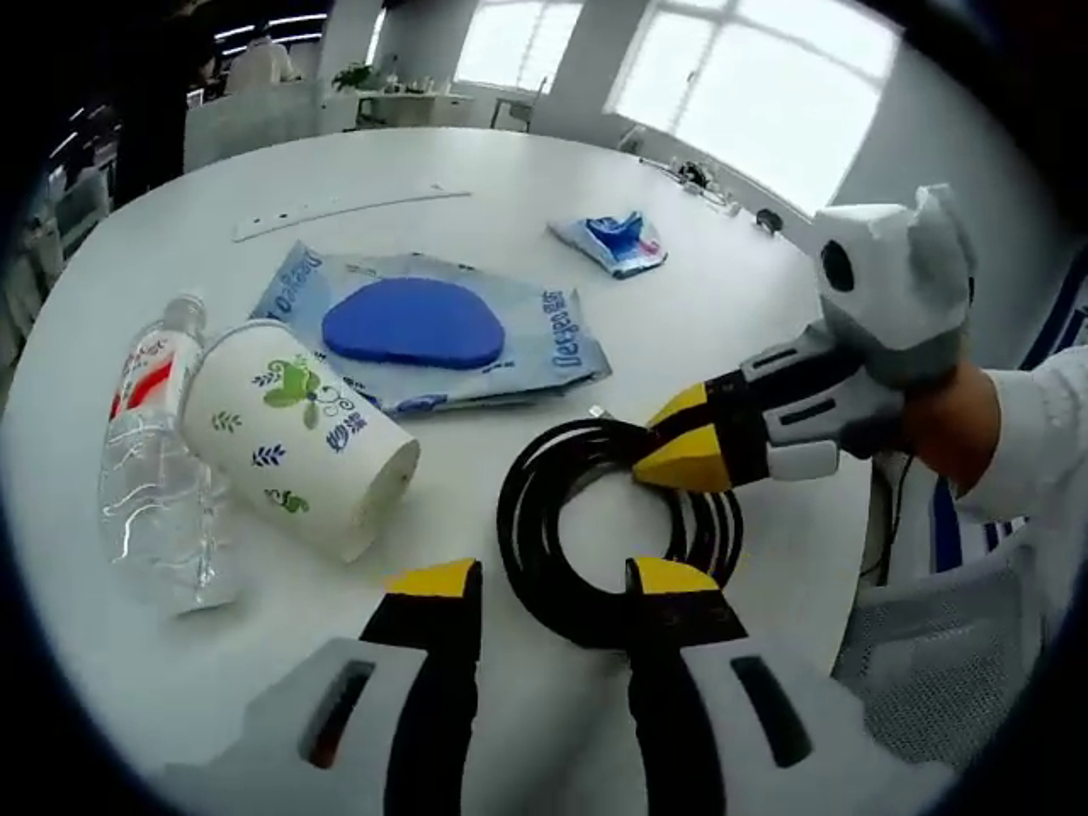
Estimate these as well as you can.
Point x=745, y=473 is 5 cm above the table.
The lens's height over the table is 15 cm.
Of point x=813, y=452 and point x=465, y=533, point x=813, y=452 is higher.
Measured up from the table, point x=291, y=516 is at 4 cm.
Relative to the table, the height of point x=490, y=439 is 0 cm.
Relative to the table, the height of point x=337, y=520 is 4 cm.
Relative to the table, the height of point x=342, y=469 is 5 cm.
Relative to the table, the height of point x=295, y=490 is 5 cm.
